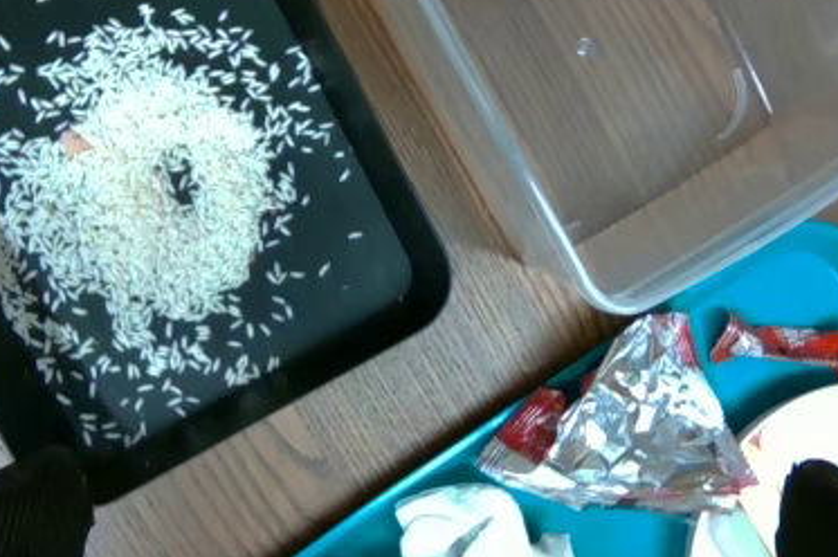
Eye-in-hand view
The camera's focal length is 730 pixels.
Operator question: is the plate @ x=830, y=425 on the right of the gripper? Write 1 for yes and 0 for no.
1
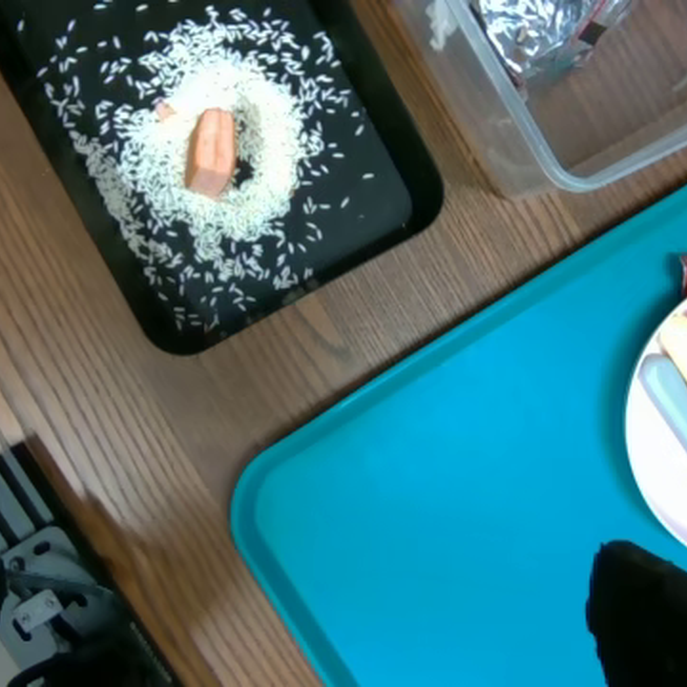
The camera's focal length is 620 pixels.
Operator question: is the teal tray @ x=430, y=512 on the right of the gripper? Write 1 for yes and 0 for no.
1
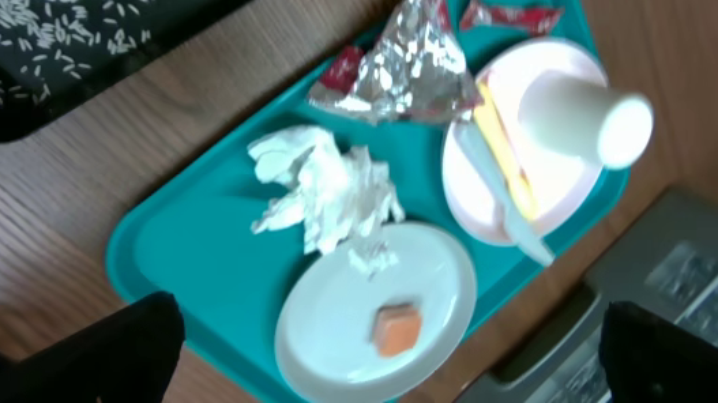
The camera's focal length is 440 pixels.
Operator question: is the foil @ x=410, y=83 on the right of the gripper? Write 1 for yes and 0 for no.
1
